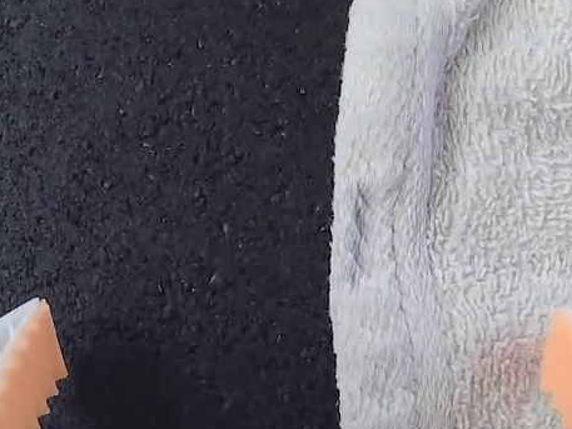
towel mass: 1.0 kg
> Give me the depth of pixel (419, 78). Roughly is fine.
Around 123 mm.
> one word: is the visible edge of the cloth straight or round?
Straight
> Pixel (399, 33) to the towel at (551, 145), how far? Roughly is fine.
Around 36 mm.
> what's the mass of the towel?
1.0 kg
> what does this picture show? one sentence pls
A close-up from a gripper camera of a pale terry towel lying on a dark textured surface, with the orange ridged fingers on either side.
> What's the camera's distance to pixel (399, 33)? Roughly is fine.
Around 125 mm.
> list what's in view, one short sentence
A whitish towel, a black speckled surface, and orange gripper fingers at the bottom corners.
